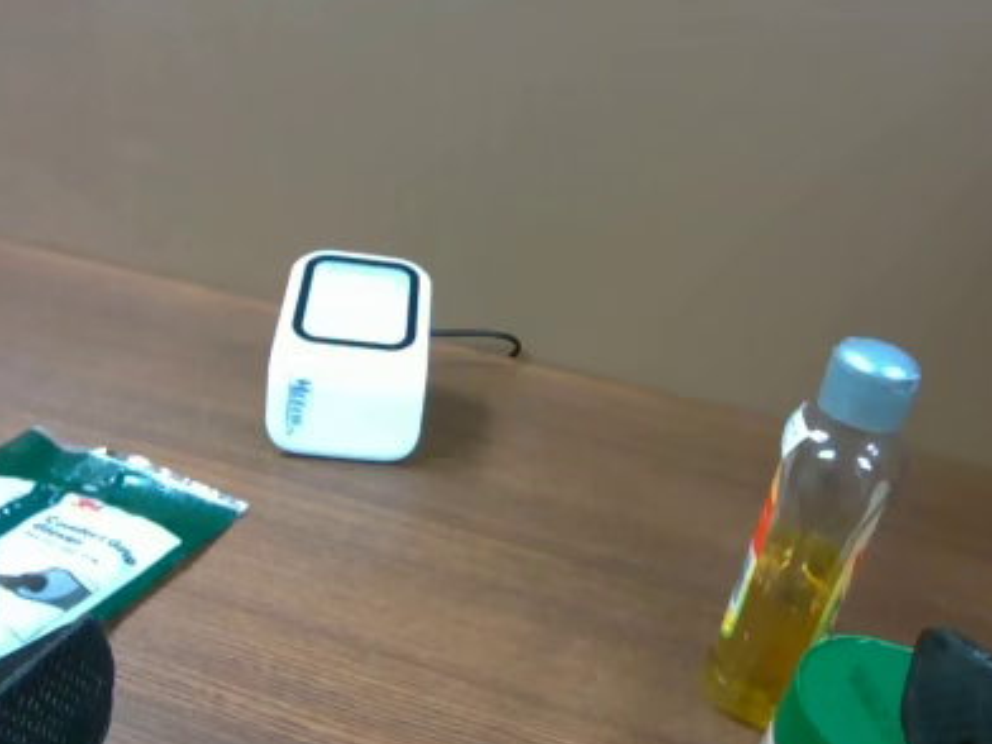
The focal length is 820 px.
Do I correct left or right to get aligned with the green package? left
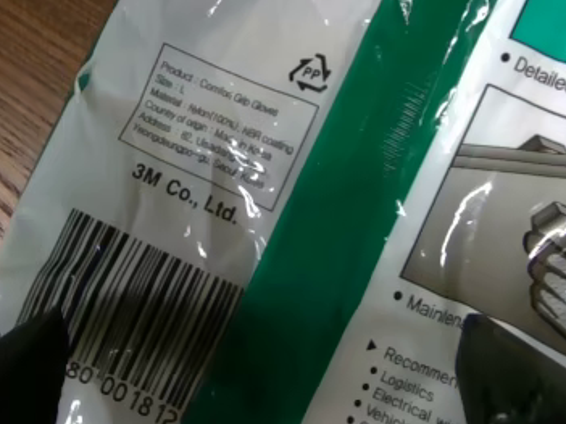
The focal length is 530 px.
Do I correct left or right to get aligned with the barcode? left
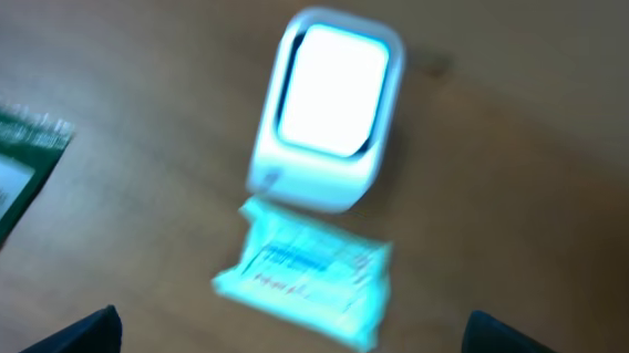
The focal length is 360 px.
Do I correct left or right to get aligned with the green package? left
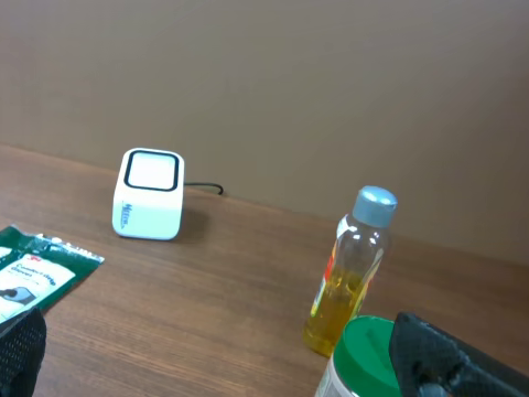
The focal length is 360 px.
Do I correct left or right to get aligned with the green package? left
